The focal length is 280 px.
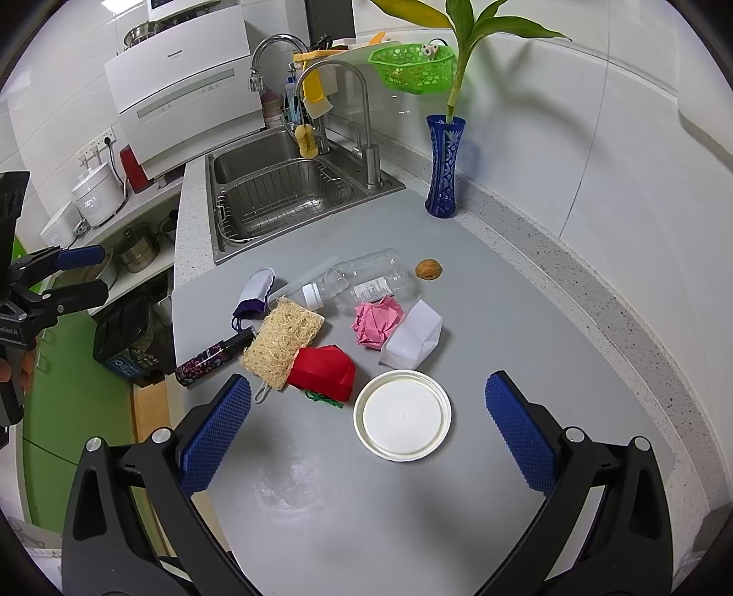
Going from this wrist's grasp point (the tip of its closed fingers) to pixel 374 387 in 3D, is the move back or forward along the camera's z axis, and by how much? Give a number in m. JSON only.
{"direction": "forward", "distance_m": 0.156}

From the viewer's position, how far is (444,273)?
15.40 inches

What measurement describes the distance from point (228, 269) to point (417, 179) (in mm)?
420

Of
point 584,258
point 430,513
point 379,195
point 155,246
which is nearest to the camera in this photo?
point 430,513

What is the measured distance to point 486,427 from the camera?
9.94 inches

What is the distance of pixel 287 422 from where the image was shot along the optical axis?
0.900 ft

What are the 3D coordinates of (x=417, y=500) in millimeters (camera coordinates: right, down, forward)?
(48, 194, 214)

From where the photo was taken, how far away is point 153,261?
3.766 feet

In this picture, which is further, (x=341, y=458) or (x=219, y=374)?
(x=219, y=374)

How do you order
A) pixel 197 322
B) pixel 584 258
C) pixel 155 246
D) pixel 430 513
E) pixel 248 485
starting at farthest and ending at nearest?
pixel 155 246, pixel 197 322, pixel 584 258, pixel 248 485, pixel 430 513

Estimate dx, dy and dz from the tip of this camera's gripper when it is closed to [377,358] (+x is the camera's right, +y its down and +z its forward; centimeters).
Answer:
(1.1, 3.4, 18.8)

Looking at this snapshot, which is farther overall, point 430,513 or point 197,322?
point 197,322

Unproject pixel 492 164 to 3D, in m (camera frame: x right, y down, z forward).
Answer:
(0.202, -0.213, 0.385)

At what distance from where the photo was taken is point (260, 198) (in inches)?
28.63

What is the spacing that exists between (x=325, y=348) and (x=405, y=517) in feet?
0.63

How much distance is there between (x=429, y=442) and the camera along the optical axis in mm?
246

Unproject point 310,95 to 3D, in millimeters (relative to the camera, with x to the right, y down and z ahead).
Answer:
(-109, -390, 438)

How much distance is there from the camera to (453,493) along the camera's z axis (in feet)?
0.70

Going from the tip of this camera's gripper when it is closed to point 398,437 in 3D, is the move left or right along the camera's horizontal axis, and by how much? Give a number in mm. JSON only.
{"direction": "right", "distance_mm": 31}

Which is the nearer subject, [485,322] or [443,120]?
[485,322]

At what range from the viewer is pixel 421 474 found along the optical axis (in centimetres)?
23.0

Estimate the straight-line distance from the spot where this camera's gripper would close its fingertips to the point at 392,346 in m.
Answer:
0.15

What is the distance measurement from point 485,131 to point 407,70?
154 millimetres

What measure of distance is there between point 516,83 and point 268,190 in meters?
0.67

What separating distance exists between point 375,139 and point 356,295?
0.48 meters

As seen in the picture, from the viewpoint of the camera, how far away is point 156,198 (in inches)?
33.85

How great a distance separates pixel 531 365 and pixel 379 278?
234mm
